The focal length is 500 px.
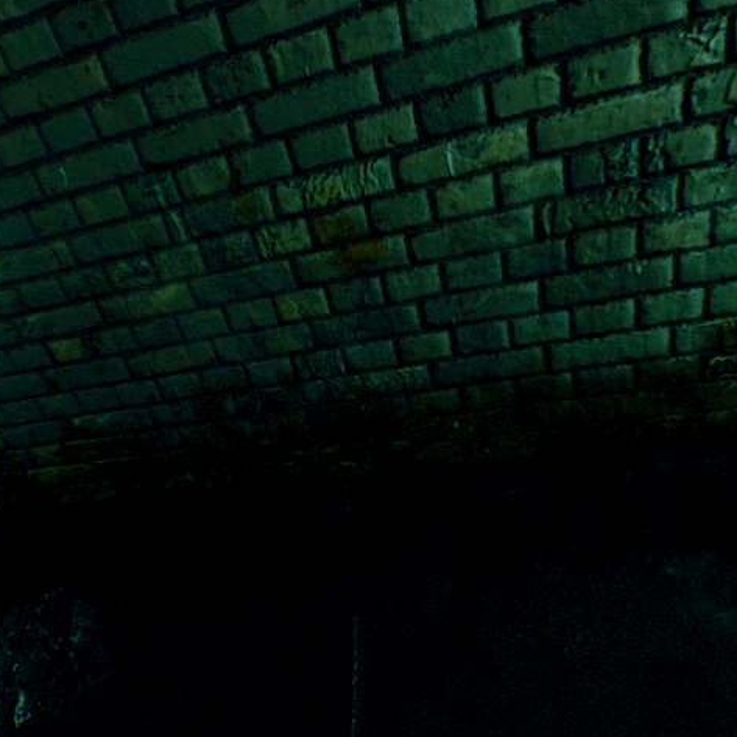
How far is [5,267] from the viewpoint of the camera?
1470 millimetres

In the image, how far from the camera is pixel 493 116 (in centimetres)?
117

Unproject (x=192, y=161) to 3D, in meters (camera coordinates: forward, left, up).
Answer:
(1.28, 0.45, 0.52)

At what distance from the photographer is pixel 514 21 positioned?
1.09m

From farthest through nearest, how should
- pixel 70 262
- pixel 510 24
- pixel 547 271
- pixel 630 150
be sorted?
pixel 70 262 → pixel 547 271 → pixel 630 150 → pixel 510 24

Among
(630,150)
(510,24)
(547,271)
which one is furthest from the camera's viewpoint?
(547,271)

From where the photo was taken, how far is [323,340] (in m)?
1.45

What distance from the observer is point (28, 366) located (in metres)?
1.62

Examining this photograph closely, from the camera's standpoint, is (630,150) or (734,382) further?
(734,382)

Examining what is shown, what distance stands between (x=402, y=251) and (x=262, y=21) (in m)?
0.59

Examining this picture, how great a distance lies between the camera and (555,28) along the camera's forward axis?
109 cm

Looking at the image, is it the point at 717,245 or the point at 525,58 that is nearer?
the point at 525,58

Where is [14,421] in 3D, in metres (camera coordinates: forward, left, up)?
(1.72, 1.26, -0.19)

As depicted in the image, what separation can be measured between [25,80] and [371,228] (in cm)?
92

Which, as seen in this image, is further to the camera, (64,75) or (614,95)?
(64,75)

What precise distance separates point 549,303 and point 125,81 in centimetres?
118

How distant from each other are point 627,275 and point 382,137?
0.69 meters

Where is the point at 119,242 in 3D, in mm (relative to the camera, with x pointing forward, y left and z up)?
(1397, 700, 350)

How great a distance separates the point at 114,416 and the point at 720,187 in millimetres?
1820

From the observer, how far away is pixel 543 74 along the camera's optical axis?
1.13 metres

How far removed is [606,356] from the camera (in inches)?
54.3

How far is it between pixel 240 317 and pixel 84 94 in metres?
0.65

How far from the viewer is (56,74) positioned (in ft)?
4.04
